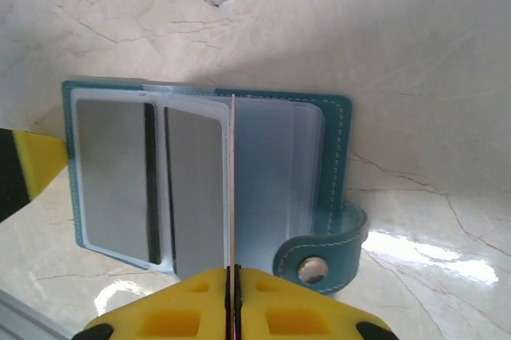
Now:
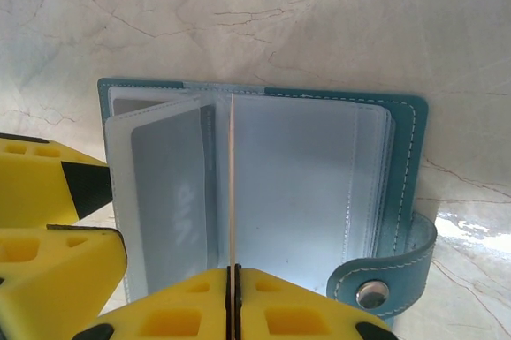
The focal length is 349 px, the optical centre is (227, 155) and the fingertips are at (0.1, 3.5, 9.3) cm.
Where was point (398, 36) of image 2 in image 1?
[327, 44]
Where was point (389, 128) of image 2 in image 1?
[320, 124]
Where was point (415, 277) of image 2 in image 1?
[351, 256]
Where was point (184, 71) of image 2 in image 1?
[143, 75]
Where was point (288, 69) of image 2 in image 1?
[235, 72]
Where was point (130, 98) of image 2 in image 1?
[92, 99]
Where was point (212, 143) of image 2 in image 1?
[167, 141]
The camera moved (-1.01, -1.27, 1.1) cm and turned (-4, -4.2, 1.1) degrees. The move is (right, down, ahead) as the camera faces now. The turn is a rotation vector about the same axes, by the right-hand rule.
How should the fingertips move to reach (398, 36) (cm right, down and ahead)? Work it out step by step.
In image 1: (327, 44)
Lens distortion: small
With the camera's turn undone = (327, 44) rotated by (4, 4.2, -1.1) degrees = (356, 11)
Parallax in x = 356 - 398 = -42 px
Pixels from centre = 356 - 227 = 129 px
Depth = (focal length * move right - pixels from centre * move ahead) / parallax = (349 * (-1.01) - 129 * 1.1) / (-42) = (-352.49 - 141.9) / (-42) = -494.39 / (-42) = 11.8 cm
Right of the camera = (x - centre x) * depth / focal length = (398 - 227) * 11.8 / 349 = 5.8 cm
Down from the camera = (y - centre y) * depth / focal length = (36 - 155) * 11.8 / 349 = -4.0 cm
Offset = (right, down, depth) - fingertips = (5.8, -4.0, 11.8) - (0.1, 3.5, 9.3) = (5.7, -7.5, 2.5) cm
Would the fingertips close on that exact spot? no
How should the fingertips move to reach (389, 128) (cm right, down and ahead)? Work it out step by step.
In image 1: (320, 124)
Lens distortion: small
With the camera's turn undone = (320, 124) rotated by (4, 4.2, -1.1) degrees = (348, 96)
Parallax in x = 348 - 389 = -41 px
Pixels from centre = 348 - 227 = 121 px
Depth = (focal length * move right - pixels from centre * move ahead) / parallax = (349 * (-1.01) - 121 * 1.1) / (-41) = (-352.49 - 133.1) / (-41) = -485.59 / (-41) = 11.8 cm
Right of the camera = (x - centre x) * depth / focal length = (389 - 227) * 11.8 / 349 = 5.5 cm
Down from the camera = (y - centre y) * depth / focal length = (128 - 155) * 11.8 / 349 = -0.9 cm
Offset = (right, down, depth) - fingertips = (5.5, -0.9, 11.8) - (0.1, 3.5, 9.3) = (5.4, -4.4, 2.5) cm
Would the fingertips close on that exact spot? no
